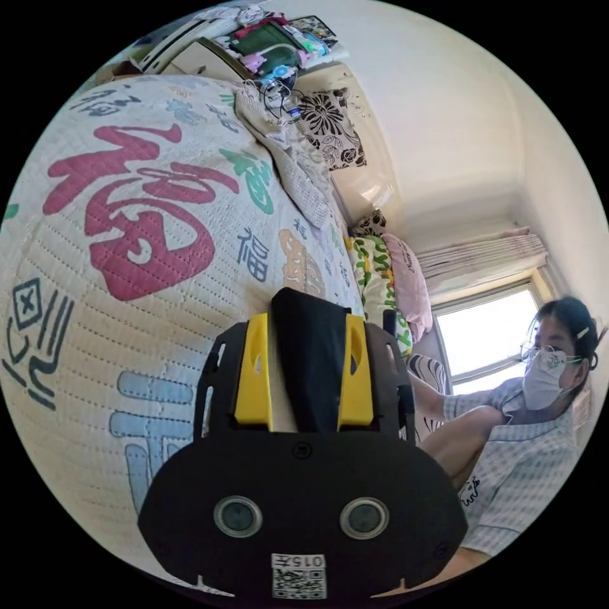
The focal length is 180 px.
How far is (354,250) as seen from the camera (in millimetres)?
1030

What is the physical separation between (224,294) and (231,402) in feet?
0.416

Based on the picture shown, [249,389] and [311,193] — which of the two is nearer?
[249,389]

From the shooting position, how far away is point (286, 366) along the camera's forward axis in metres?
0.213

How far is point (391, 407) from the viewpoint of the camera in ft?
0.205

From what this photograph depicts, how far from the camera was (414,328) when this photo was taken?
1168 millimetres

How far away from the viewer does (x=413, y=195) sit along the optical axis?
1.403 m

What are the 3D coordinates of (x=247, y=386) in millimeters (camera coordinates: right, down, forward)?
(-26, 33, 72)

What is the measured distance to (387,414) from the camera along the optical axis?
0.060 m

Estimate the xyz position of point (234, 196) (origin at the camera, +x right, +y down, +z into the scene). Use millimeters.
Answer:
(-101, -159, 206)

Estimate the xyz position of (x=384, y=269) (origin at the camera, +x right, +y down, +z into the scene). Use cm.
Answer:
(58.1, -30.6, 122.6)

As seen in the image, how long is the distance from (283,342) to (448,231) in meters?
2.373

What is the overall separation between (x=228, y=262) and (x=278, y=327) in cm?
9.9

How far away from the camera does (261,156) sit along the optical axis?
0.299 metres

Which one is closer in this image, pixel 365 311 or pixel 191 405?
pixel 191 405

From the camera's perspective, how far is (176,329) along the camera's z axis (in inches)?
4.51

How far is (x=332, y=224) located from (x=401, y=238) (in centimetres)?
152.9

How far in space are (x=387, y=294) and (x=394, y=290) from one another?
0.379 ft

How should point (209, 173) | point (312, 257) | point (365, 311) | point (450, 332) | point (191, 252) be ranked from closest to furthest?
point (191, 252) → point (209, 173) → point (312, 257) → point (365, 311) → point (450, 332)

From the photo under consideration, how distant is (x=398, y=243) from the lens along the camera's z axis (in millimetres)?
1345

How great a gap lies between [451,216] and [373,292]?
5.547 feet

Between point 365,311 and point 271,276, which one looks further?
point 365,311

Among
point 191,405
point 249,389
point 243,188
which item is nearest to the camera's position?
point 249,389
